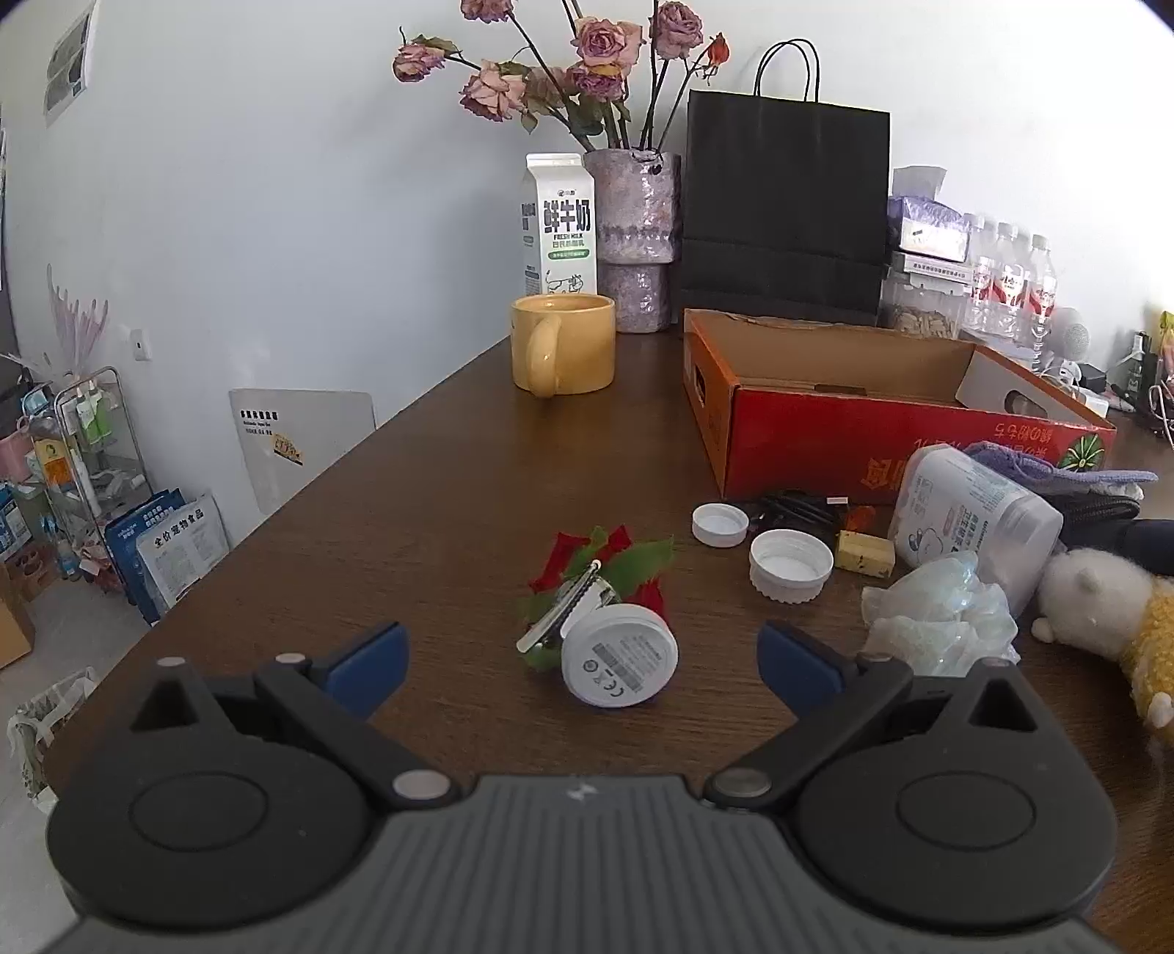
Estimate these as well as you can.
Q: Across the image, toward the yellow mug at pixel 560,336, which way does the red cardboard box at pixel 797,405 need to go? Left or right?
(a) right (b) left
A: b
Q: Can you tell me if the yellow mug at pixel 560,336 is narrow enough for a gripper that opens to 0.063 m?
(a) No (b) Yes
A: a
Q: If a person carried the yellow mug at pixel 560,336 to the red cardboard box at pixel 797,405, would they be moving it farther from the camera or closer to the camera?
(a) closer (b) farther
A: a
